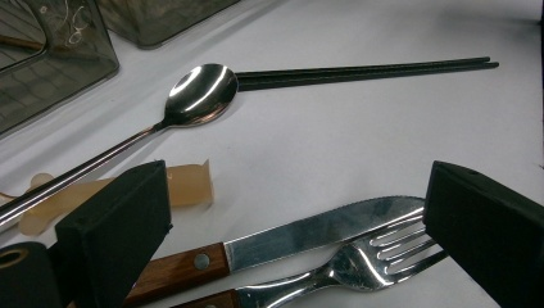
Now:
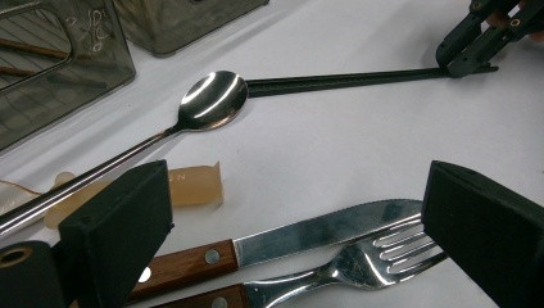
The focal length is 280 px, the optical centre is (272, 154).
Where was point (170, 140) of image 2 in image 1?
[156, 137]
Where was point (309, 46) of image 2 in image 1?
[302, 38]
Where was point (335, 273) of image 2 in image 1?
[331, 276]
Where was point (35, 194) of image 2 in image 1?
[9, 198]
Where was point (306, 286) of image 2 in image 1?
[301, 290]
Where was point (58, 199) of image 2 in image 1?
[34, 203]
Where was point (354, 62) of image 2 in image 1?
[348, 54]
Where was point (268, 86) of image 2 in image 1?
[260, 79]
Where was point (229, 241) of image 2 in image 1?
[219, 245]
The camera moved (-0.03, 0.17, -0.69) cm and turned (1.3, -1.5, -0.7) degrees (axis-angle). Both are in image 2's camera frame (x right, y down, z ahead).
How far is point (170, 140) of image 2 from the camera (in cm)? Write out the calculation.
Same point in image 1: (156, 137)
Lens distortion: small
Without the rotation = (156, 137) rotated by (-1.3, 1.5, 0.7) degrees = (165, 142)
Shift in x = 165 - 170 = -5 px, too small to triangulate
Depth by eye ~ 16.4 cm
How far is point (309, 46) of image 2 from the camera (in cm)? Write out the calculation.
Same point in image 1: (302, 38)
Lens distortion: small
Without the rotation = (302, 38) rotated by (-1.3, 1.5, 0.7) degrees = (311, 45)
Shift in x = 311 - 309 = 2 px, too small to triangulate
Depth by eye ~ 24.6 cm
